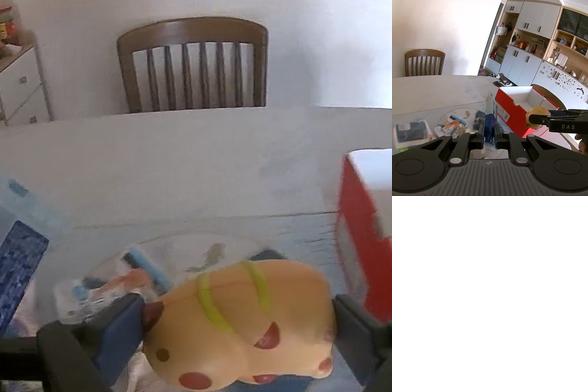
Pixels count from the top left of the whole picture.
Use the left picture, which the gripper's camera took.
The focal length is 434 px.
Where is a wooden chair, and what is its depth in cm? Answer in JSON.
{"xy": [193, 66], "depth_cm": 132.4}
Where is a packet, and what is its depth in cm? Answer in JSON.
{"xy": [0, 263], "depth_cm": 17.7}
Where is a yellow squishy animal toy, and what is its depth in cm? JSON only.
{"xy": [244, 320], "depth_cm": 13.6}
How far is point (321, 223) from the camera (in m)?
0.487
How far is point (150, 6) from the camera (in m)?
1.219
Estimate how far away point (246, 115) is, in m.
0.721
